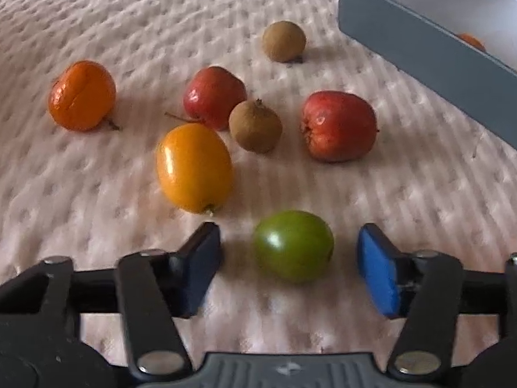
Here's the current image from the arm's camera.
Asked which side of the green fruit at x=293, y=246 the yellow fruit at x=194, y=167 is on, which answer would be a lie, right or left? Format: JSON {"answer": "right"}
Suppose the yellow fruit at x=194, y=167 gets towed away from the green fruit at x=293, y=246. Which side of the yellow fruit at x=194, y=167 is at the front, left or right? Format: JSON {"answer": "left"}
